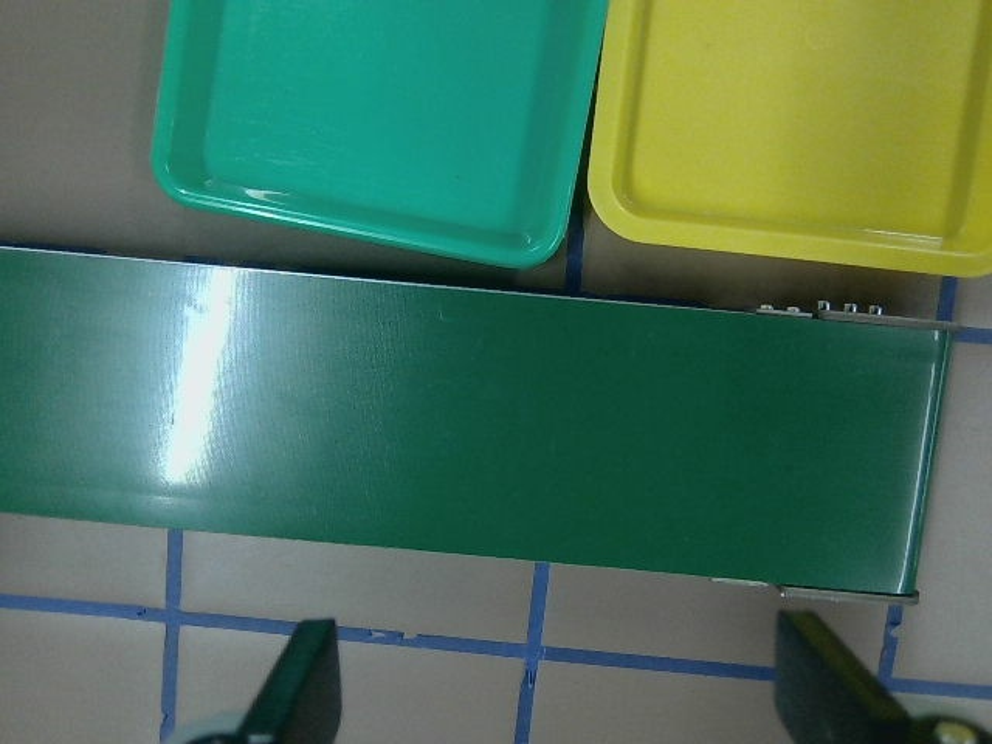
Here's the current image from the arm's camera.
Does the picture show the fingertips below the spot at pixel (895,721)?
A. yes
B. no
B. no
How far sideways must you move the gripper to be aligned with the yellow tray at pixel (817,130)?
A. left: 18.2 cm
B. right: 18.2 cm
B. right: 18.2 cm
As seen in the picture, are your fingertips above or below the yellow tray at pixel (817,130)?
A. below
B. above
A. below
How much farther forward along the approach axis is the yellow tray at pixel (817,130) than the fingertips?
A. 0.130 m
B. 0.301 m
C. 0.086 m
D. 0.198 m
B. 0.301 m
